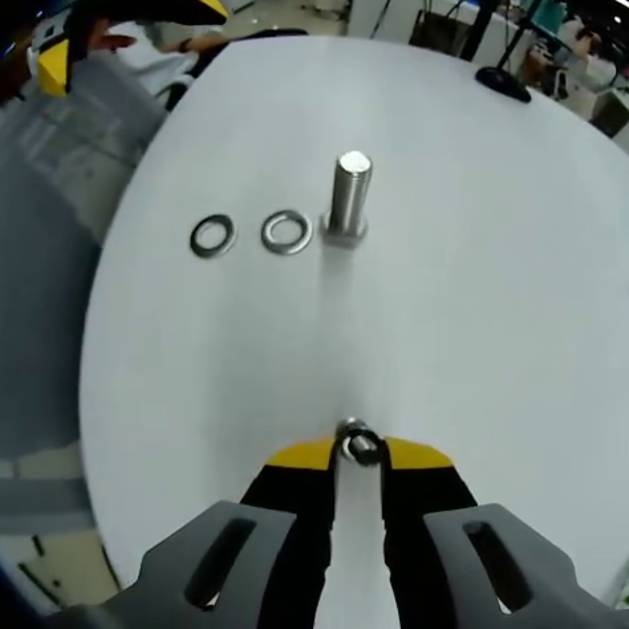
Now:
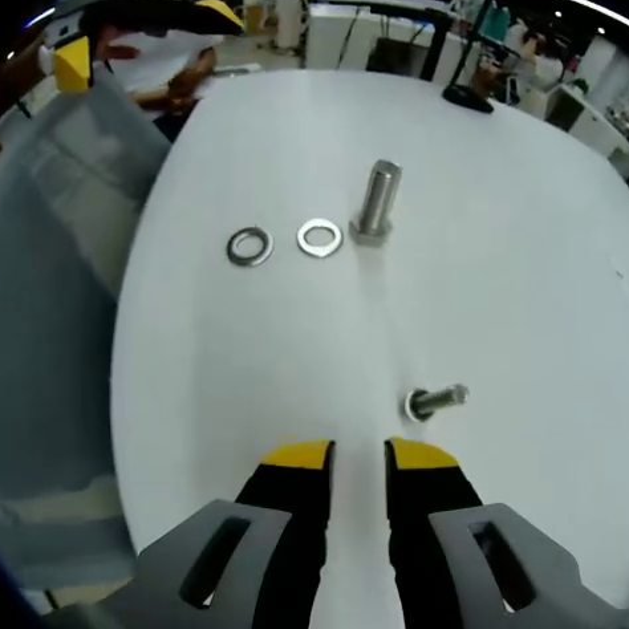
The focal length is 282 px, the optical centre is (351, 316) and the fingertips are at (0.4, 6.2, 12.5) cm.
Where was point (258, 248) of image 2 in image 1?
[220, 239]
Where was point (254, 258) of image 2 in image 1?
[216, 248]
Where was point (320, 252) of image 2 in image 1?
[286, 248]
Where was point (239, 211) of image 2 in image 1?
[211, 196]
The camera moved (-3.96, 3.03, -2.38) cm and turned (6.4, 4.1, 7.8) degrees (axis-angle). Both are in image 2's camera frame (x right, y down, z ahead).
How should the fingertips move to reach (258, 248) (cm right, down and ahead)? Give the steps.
In image 1: (220, 239)
Lens distortion: too large to triangulate
Depth ~ 19.9 cm
Right of the camera ~ -7.0 cm
Down from the camera ~ -5.1 cm
From the fingertips = (right, down, depth) - fingertips = (-7.0, -5.1, 19.9) - (0.4, 6.2, 12.5) = (-7.4, -11.3, 7.4) cm
If I closed now, would that point be between the fingertips? no
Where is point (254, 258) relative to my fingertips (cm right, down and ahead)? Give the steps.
In image 1: (216, 248)
Lens distortion: too large to triangulate
Depth ~ 19.4 cm
Right of the camera ~ -7.0 cm
Down from the camera ~ -4.3 cm
From the fingertips = (right, down, depth) - fingertips = (-7.0, -4.3, 19.4) - (0.4, 6.2, 12.5) = (-7.4, -10.5, 6.9) cm
If I closed now, would that point be between the fingertips? no
